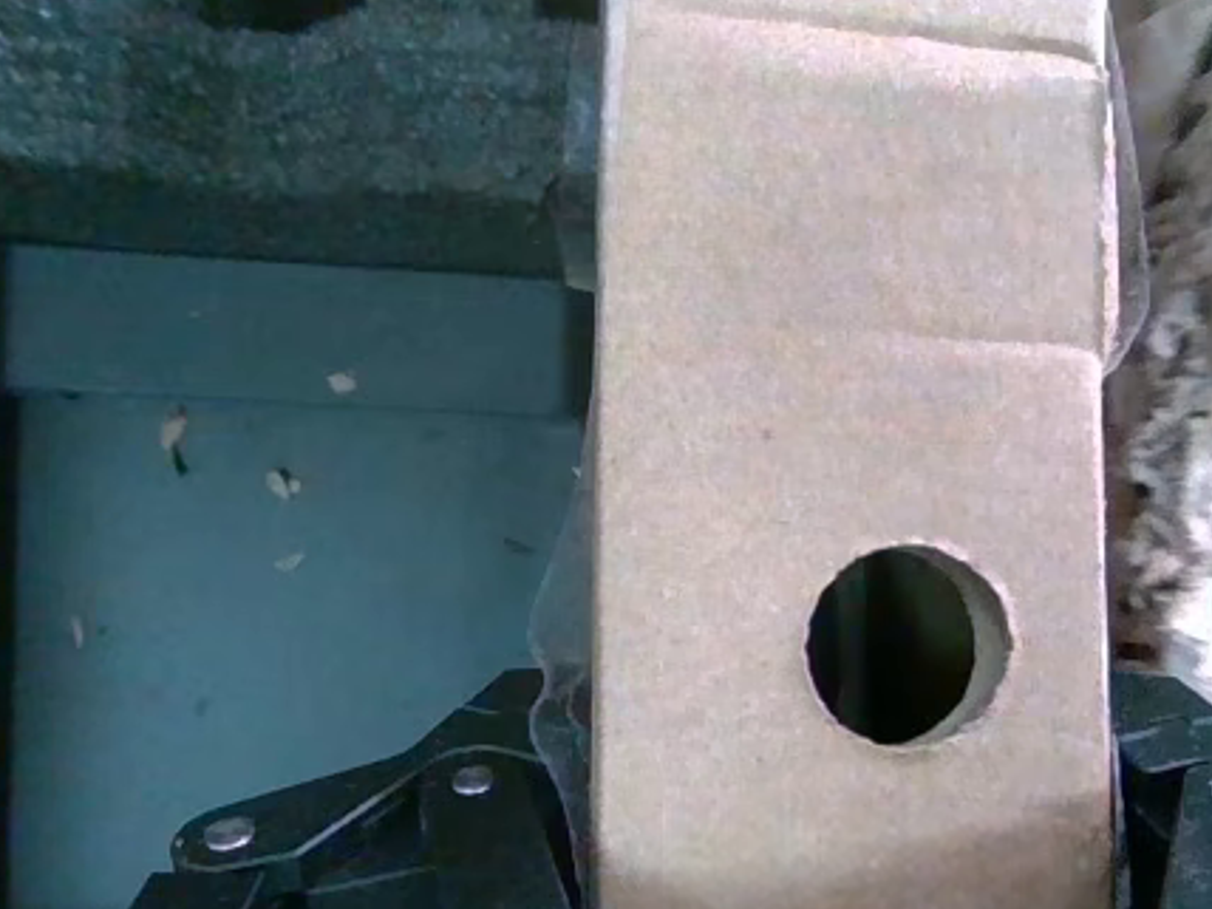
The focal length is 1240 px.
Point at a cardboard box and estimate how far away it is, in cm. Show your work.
Location: (856, 97)
Opposite edges: (596, 536), (1100, 539)
Size in the image = √((1100 − 596)² + (539 − 536)²) = 504 px
Real size ≈ 5.1 cm
Distance = focal length × real size / size in the image = 1240 × 5.1 / 504 = 12.5 cm
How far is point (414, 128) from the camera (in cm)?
28.3
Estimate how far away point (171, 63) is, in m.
0.270
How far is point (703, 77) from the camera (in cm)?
12.0
